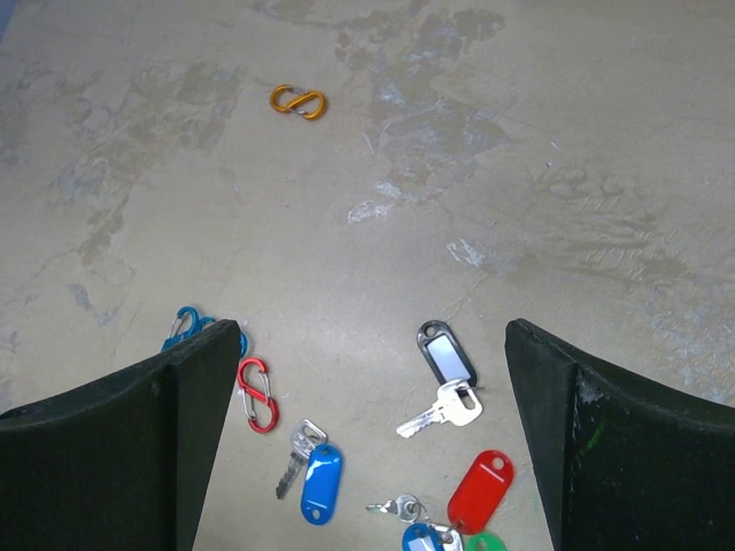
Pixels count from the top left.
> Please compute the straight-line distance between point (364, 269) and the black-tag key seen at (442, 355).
about 7.7cm
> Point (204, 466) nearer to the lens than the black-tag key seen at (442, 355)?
yes
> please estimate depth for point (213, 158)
about 37.2cm
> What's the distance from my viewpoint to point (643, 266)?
about 24.1cm
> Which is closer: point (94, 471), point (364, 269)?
point (94, 471)
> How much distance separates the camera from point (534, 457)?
about 12.5cm
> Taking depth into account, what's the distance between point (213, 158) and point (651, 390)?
about 36.3cm
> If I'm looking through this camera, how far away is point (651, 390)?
about 8.6cm
